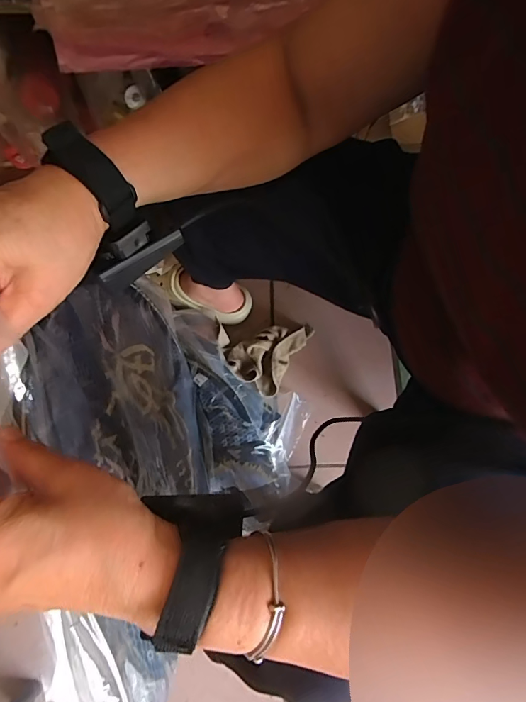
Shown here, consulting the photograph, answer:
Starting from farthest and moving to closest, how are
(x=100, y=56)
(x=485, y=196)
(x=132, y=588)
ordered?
1. (x=100, y=56)
2. (x=485, y=196)
3. (x=132, y=588)

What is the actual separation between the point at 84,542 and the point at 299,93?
314mm

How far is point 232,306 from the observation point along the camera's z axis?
0.785 metres

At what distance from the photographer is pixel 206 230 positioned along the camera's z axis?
0.434m

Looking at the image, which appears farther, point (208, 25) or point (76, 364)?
point (208, 25)

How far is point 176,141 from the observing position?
0.884ft

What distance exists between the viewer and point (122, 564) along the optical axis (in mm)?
194

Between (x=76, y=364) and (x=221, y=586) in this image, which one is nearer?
(x=221, y=586)

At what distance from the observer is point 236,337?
83.1 centimetres

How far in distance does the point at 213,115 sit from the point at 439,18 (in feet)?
0.475

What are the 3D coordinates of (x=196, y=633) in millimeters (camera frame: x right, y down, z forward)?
(-32, 137, 192)

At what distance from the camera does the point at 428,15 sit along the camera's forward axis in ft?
0.716

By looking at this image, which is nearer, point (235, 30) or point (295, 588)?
point (295, 588)

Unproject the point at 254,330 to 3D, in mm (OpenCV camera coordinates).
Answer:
(-19, -45, 852)

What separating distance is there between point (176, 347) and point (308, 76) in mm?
464

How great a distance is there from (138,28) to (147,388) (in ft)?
1.430

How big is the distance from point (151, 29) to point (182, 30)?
1.46 inches

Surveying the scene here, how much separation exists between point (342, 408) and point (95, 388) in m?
0.513

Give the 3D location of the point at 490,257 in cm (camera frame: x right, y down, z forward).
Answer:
(14.1, -5.8, 24.6)

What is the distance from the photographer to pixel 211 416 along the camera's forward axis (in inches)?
26.98

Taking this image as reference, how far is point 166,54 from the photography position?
498 millimetres

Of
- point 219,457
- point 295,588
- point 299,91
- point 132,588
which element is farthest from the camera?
point 219,457

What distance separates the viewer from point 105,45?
482mm
